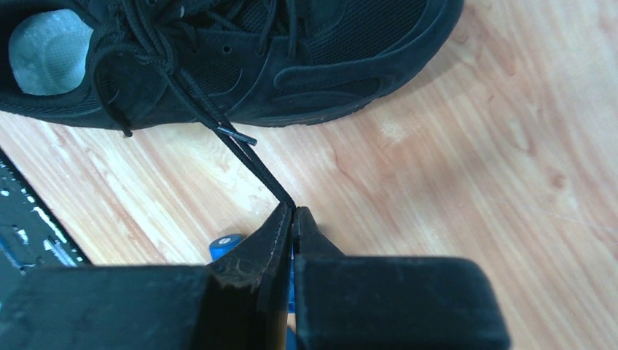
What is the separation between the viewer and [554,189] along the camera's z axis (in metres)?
0.21

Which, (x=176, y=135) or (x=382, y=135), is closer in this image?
(x=382, y=135)

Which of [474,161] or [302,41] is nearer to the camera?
[302,41]

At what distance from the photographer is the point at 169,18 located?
0.14m

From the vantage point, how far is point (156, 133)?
0.828ft

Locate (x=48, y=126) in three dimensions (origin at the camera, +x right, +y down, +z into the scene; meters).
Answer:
(-0.223, -0.040, 0.268)

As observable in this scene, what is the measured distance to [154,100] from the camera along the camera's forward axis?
157mm

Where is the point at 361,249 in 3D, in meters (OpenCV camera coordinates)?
(0.044, 0.060, 0.247)

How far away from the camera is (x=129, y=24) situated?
13.0 centimetres

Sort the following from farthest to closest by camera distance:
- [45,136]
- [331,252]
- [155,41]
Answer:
[45,136], [155,41], [331,252]

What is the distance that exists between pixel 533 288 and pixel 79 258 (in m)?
0.39

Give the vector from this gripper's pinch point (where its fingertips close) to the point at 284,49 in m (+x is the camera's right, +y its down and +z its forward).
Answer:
(-0.004, -0.078, 0.002)

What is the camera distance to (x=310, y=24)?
14.9 centimetres

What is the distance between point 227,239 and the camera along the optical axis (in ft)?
0.83

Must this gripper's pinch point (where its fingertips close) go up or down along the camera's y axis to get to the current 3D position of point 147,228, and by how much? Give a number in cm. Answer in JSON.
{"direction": "down", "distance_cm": 3.1}

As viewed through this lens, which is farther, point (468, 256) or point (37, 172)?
point (37, 172)

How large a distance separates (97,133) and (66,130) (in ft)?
0.10

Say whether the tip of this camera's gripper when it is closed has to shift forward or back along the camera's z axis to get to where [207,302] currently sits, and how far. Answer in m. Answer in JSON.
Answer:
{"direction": "back", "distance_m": 0.114}

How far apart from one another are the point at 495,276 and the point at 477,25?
179 mm

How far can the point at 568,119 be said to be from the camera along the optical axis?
0.663 ft

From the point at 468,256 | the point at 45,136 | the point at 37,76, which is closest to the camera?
the point at 37,76

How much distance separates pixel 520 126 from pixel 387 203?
102 millimetres

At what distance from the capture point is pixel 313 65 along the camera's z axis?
15.9cm

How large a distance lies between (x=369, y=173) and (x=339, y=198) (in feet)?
0.10

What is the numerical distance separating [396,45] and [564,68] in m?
0.12

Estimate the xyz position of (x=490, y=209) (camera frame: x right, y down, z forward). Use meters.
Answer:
(0.133, 0.026, 0.224)

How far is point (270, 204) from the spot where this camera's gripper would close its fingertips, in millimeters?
104
